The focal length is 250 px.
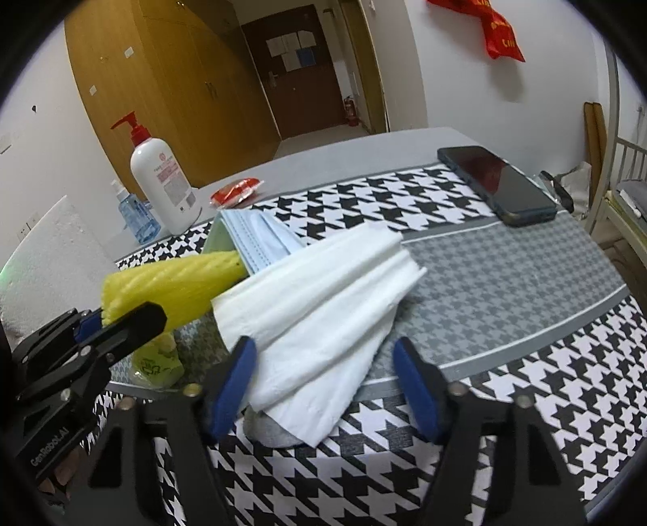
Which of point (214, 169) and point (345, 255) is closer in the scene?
point (345, 255)

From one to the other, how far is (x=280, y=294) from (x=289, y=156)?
35.5 centimetres

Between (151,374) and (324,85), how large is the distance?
3.830 meters

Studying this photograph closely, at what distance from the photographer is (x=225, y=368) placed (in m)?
0.087

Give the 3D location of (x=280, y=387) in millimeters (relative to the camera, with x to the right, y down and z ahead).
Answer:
(-20, 51, 105)

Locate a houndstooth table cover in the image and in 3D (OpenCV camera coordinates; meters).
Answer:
(505, 284), at (0.126, 0.006, 0.138)

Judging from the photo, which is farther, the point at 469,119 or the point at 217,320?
the point at 469,119

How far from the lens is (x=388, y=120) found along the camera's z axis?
1635mm

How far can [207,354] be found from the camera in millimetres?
164

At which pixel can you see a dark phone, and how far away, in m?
(496, 183), 0.197 m

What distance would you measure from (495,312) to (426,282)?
5.3cm

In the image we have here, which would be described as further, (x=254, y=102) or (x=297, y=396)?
(x=254, y=102)

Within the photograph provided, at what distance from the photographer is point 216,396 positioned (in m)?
0.072

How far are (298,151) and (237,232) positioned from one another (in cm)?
303.1

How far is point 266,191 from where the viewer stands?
1.060 feet

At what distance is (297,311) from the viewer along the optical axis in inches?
4.88

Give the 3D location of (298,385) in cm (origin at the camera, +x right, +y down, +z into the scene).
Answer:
(-1.2, 5.2, 10.8)

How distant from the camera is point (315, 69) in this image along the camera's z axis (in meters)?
2.583

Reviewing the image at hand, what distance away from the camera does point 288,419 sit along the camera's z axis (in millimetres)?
100
